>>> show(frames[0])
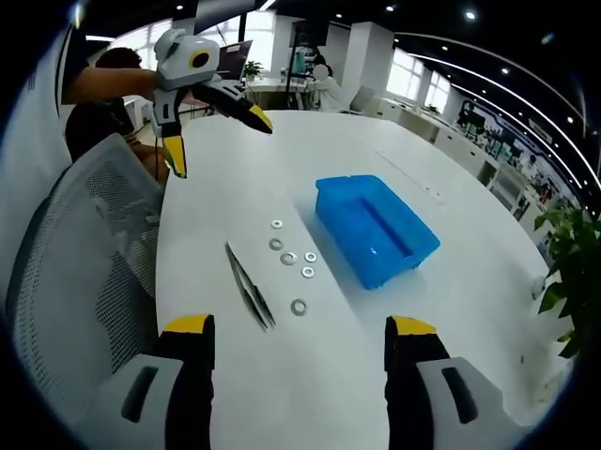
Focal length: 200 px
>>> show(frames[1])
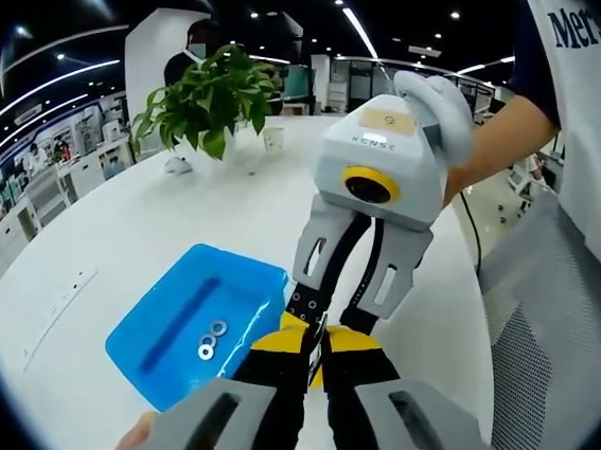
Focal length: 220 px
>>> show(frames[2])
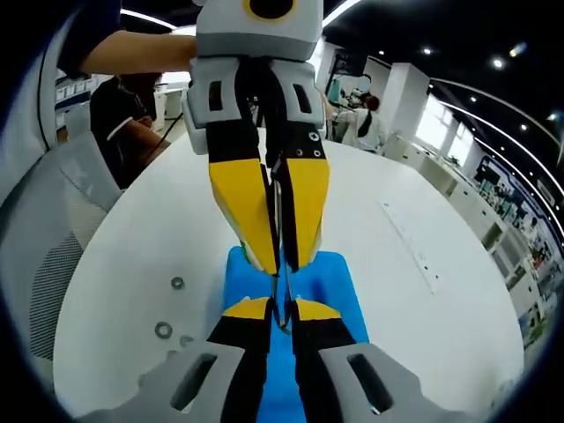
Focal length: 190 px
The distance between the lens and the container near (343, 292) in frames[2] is 17.4 cm.
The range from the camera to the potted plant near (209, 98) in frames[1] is 36.8 cm.
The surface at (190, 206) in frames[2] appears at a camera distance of 28.2 cm.
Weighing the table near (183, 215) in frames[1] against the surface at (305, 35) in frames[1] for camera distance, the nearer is the table near (183, 215) in frames[1].
